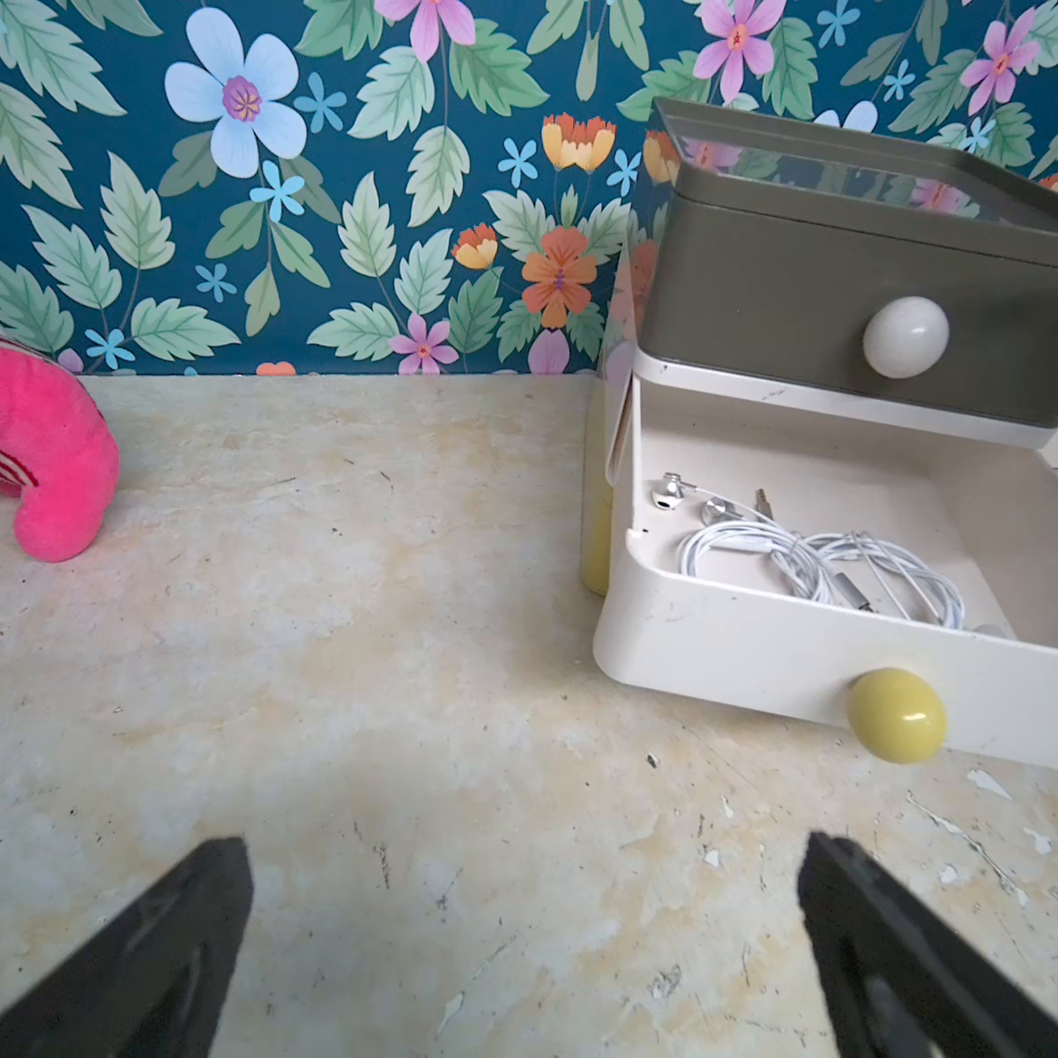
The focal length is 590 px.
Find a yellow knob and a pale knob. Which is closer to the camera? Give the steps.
Yellow knob: at (895, 715), depth ≈ 19.0 cm
Pale knob: at (905, 338), depth ≈ 22.7 cm
Depths: 19.0 < 22.7
Answer: yellow knob
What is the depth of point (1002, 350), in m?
0.24
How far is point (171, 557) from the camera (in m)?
0.34
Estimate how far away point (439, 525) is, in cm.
39.0
